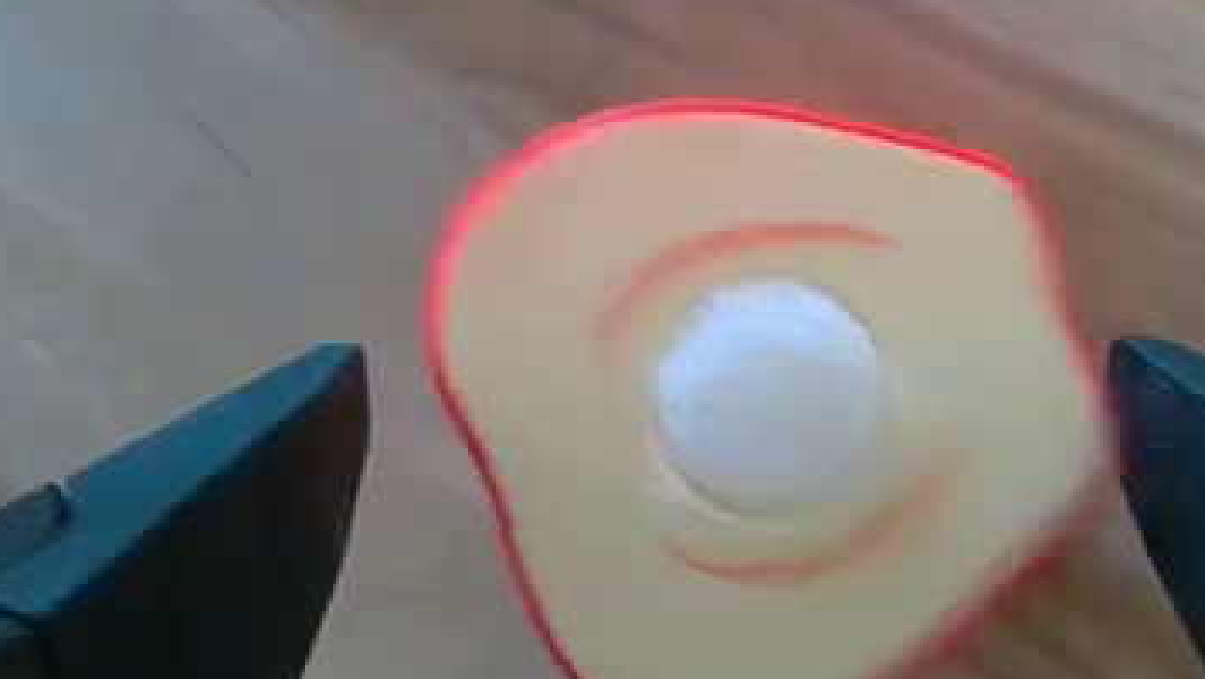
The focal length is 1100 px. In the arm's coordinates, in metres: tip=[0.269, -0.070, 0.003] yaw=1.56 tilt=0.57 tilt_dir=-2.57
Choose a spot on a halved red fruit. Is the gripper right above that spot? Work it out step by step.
Halved red fruit: at (762, 375)
Going straight down, the gripper lands at: (759, 375)
Offset right in the picture ≈ 0.003 m
Offset up in the picture ≈ 0.000 m
Picture right, in the arm's axes = (cos(yaw), sin(yaw)) = (cos(1.56), sin(1.56)) = (0.011, 1.000)
Picture up, in the arm's axes = (-sin(yaw), cos(yaw)) = (-1.000, 0.011)
Move = offset right × picture right + offset up × picture up = 0.003 × (0.011, 1.000) + 0.000 × (-1.000, 0.011) = (0.000, 0.003) m
New position = tip + move = (0.269, -0.070) + (0.000, 0.003) = (0.269, -0.067) m
Length of the move = √(0.000² + 0.003²) = 0.003 m
Lined up (within 0.02 m)? 0.003 < 0.02, so yes
